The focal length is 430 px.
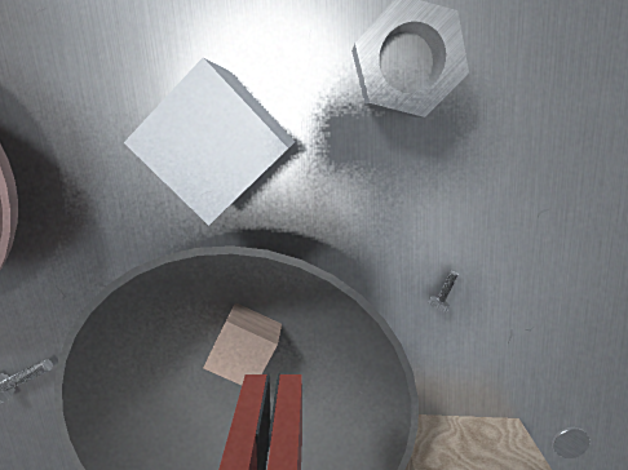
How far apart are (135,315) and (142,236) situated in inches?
1.48

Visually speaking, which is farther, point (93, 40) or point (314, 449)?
point (314, 449)

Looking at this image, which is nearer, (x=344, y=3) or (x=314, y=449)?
(x=344, y=3)

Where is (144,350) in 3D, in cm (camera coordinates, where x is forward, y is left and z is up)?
(20.4, 8.0, -5.4)

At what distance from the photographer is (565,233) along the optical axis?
0.654 ft

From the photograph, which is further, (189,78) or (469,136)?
(469,136)

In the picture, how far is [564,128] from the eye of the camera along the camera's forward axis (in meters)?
0.187

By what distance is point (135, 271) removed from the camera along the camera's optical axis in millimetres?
159

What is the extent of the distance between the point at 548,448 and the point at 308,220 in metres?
0.179

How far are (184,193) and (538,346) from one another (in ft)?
0.601

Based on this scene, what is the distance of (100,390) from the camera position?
19.1 centimetres

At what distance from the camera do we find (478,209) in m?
0.197

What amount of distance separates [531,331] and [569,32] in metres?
0.135

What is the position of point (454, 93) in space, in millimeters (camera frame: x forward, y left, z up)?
(184, -60, 60)

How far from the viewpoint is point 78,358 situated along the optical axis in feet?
0.574

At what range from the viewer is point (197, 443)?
0.218m

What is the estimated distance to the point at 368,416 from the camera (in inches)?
7.87

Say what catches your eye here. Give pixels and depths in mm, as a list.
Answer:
- block [243, 345]: 191 mm
- nut [441, 47]: 165 mm
- bowl [184, 411]: 219 mm
- bolt [443, 295]: 202 mm
- coin [570, 442]: 227 mm
